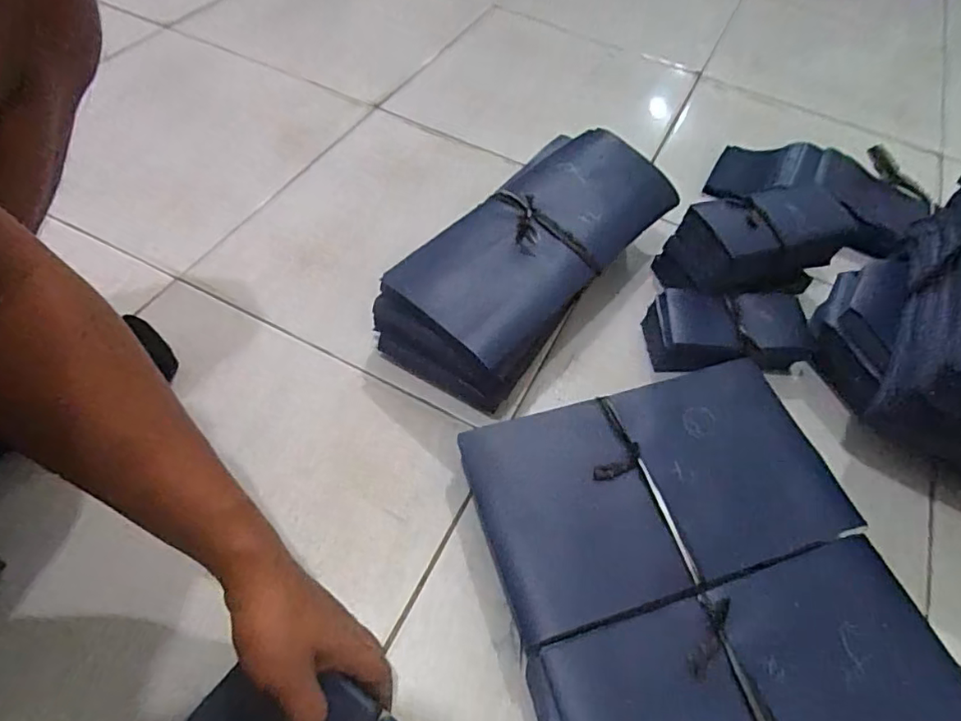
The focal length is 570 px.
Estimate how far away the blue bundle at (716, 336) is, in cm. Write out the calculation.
Endpoints: (641, 327), (808, 329)
Physical size ≈ 18.2 cm
Size in pixels = √((808 − 641)² + (329 − 327)²) = 167 px
Depth = focal length × physical size ÷ size in pixels = 570 × 18.2 ÷ 167 = 62.1 cm
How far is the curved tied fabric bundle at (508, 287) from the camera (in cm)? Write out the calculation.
Endpoints: (618, 137), (409, 373)
Physical size ≈ 34.7 cm
Size in pixels = √((618 − 409)² + (373 − 137)²) = 315 px
Depth = focal length × physical size ÷ size in pixels = 570 × 34.7 ÷ 315 = 62.8 cm
